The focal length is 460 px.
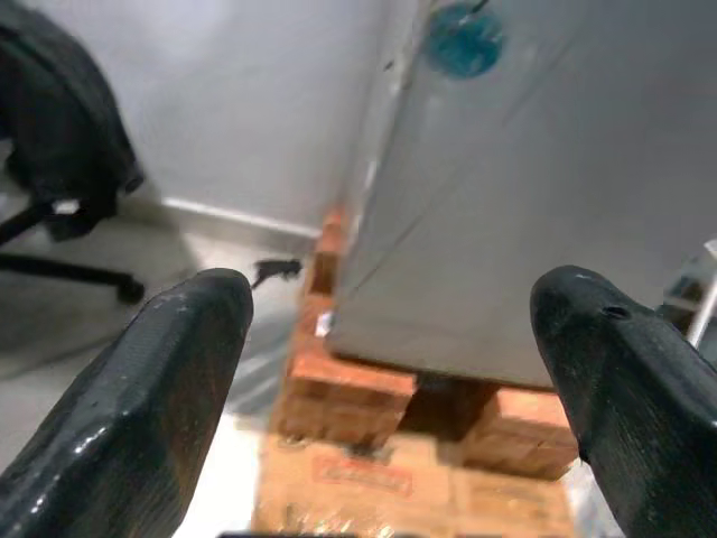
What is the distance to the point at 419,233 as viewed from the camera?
22.04 inches

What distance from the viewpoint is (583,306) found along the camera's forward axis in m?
0.08

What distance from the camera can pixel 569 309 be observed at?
0.276 ft

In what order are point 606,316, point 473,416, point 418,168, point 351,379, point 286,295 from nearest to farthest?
point 606,316
point 418,168
point 351,379
point 473,416
point 286,295

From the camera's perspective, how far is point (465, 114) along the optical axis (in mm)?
457

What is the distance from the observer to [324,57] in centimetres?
86.9

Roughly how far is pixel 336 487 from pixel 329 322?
29.8cm

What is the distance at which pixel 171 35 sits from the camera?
2.791ft

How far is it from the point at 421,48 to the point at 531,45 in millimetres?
99

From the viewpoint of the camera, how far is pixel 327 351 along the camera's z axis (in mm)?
752

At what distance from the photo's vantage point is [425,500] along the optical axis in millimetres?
804

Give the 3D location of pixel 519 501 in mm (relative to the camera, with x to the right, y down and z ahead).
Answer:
(294, 433, 842)

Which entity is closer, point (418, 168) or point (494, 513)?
point (418, 168)

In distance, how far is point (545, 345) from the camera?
9.5cm

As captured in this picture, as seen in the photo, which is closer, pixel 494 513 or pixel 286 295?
pixel 494 513

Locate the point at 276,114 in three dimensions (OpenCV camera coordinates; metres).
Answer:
(-0.178, -0.321, 0.943)

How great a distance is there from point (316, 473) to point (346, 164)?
0.63 metres

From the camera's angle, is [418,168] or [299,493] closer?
[418,168]

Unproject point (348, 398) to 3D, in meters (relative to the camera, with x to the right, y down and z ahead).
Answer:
(-0.021, 0.213, 0.749)

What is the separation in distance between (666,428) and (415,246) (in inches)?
20.32

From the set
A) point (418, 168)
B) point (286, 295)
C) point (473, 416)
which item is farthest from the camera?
point (286, 295)

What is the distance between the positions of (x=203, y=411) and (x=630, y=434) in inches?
2.65

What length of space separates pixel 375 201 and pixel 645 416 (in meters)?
0.48
